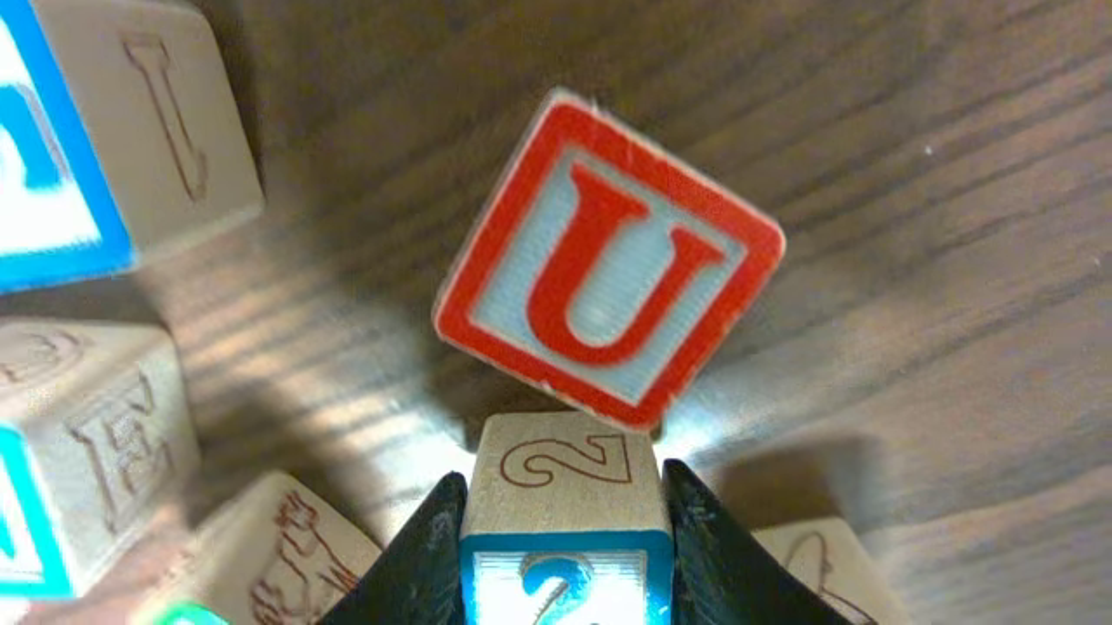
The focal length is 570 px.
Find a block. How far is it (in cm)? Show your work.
Location: (98, 443)
Edges: (99, 323), (99, 575)
Apparent size = 575 - 323 = 252 px
Physical size ~ 4.0 cm
Distance from the camera = focal length * physical size / apparent size = 570 * 4.0 / 252 = 9.0 cm
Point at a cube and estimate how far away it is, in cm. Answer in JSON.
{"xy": [129, 179], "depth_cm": 6.2}
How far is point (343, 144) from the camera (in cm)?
8.7
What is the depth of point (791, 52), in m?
0.082
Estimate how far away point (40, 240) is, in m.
0.061
